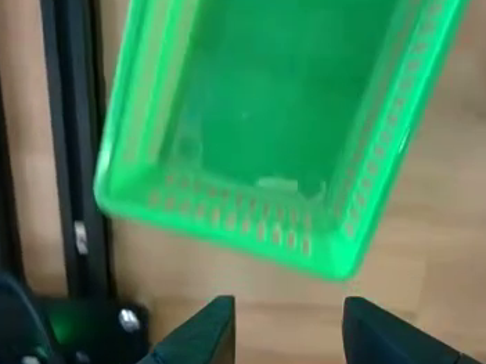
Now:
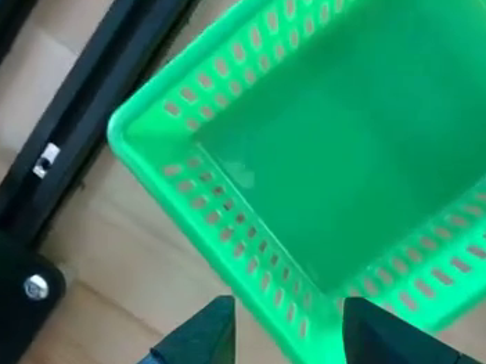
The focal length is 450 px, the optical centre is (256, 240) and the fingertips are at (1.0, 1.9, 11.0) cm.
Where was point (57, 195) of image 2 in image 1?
[103, 252]
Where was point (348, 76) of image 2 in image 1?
[234, 47]
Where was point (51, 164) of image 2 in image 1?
[85, 235]
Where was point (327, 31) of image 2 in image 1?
[198, 25]
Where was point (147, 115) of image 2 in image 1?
[116, 169]
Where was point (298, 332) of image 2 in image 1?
[302, 250]
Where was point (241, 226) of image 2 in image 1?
[227, 200]
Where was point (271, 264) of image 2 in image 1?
[263, 214]
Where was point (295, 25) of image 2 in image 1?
[173, 38]
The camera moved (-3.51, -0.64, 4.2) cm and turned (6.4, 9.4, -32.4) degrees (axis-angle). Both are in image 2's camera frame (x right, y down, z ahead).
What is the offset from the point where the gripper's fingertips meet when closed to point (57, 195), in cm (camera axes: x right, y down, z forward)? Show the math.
Match in image 1: (103, 252)
Lens distortion: small
With the camera's turn undone = (103, 252) rotated by (-6.4, -9.4, 32.4) degrees = (24, 191)
Parallax in x = 24 - 57 = -33 px
Pixels from centre = 24 - 256 = -232 px
Depth = (focal length * move right - pixels from centre * move ahead) / parallax = (450 * (-3.51) - (-232) * 4.2) / (-33) = (-1579.5 - (-974.4)) / (-33) = -605.1 / (-33) = 18.3 cm
Right of the camera = (x - centre x) * depth / focal length = (57 - 256) * 18.3 / 450 = -8.1 cm
Down from the camera = (y - centre y) * depth / focal length = (195 - 240) * 18.3 / 450 = -1.8 cm
From the fingertips = (right, down, depth) - fingertips = (-8.1, -1.8, 18.3) - (1.0, 1.9, 11.0) = (-9.1, -3.7, 7.3) cm
Between the fingers? no
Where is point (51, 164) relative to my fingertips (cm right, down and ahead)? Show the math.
Match in image 1: (85, 235)
Lens distortion: small
With the camera's turn undone = (85, 235) rotated by (-6.4, -9.4, 32.4) degrees = (18, 166)
Parallax in x = 18 - 51 = -33 px
Pixels from centre = 18 - 256 = -238 px
Depth = (focal length * move right - pixels from centre * move ahead) / parallax = (450 * (-3.51) - (-238) * 4.2) / (-33) = (-1579.5 - (-999.6)) / (-33) = -579.9 / (-33) = 17.6 cm
Right of the camera = (x - centre x) * depth / focal length = (51 - 256) * 17.6 / 450 = -8.0 cm
Down from the camera = (y - centre y) * depth / focal length = (164 - 240) * 17.6 / 450 = -3.0 cm
From the fingertips = (right, down, depth) - fingertips = (-8.0, -3.0, 17.6) - (1.0, 1.9, 11.0) = (-9.0, -4.9, 6.6) cm
Between the fingers? no
